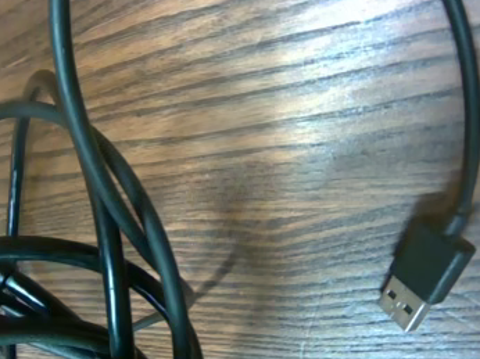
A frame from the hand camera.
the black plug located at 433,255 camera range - 12 cm
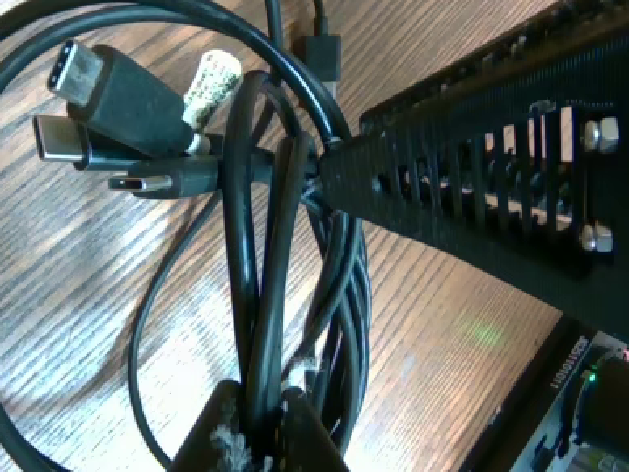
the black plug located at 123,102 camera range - 13 cm
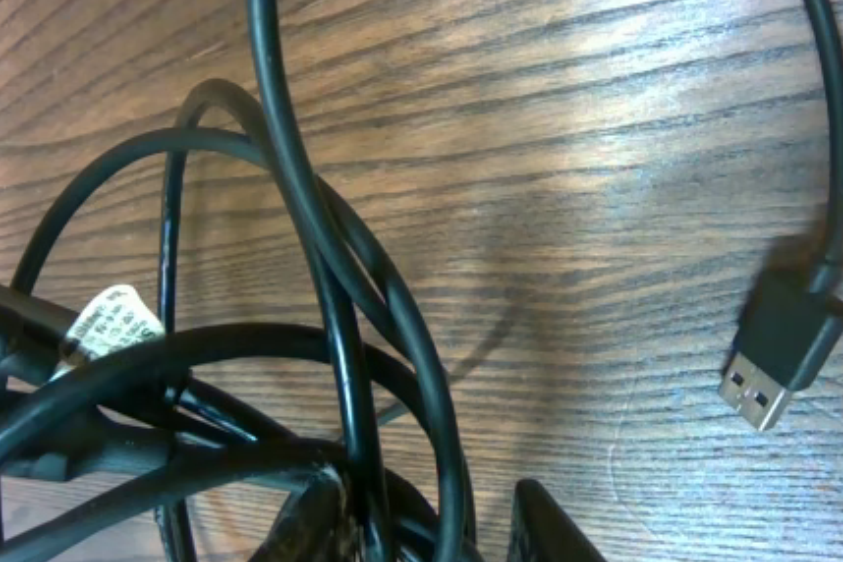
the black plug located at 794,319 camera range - 12 cm
